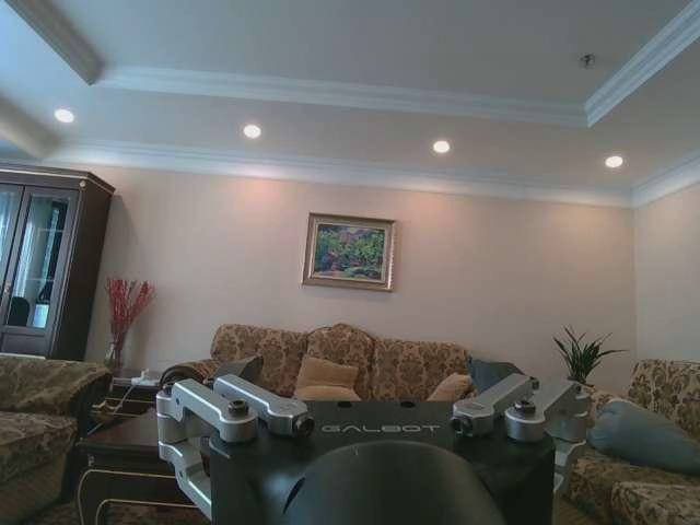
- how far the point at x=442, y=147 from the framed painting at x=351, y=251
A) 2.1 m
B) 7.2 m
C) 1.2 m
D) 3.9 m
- C) 1.2 m
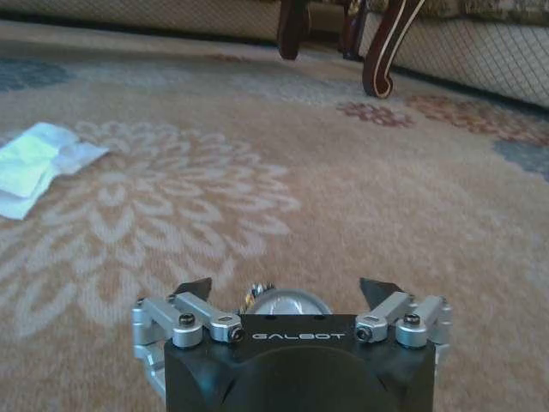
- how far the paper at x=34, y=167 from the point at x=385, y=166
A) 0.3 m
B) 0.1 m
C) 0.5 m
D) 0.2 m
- C) 0.5 m
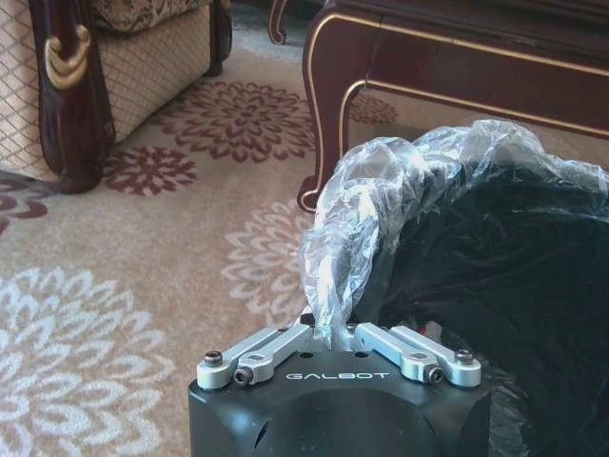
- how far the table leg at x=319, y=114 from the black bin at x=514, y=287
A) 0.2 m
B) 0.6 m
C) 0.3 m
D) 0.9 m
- B) 0.6 m
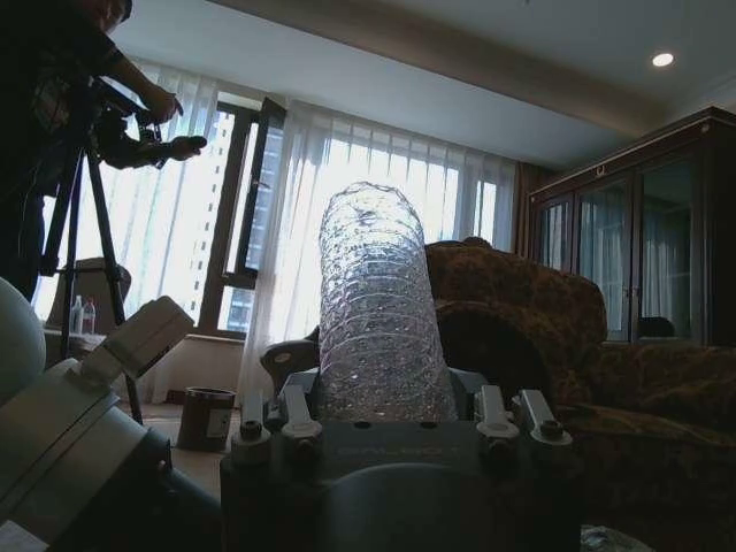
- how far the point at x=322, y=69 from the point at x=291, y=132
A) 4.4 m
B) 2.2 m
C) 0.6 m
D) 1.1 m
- C) 0.6 m
